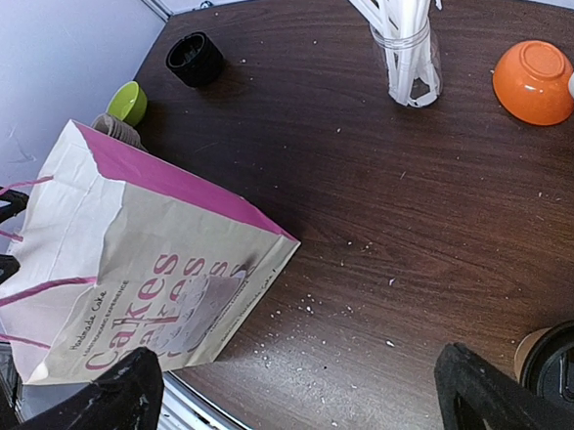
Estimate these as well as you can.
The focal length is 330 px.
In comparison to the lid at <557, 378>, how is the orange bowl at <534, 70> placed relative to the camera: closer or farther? Farther
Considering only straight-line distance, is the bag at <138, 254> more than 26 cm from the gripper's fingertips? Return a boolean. False
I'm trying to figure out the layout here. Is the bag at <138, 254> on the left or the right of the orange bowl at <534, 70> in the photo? Left
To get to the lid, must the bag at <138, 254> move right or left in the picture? Right
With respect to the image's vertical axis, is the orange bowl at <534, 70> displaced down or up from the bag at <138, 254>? Up
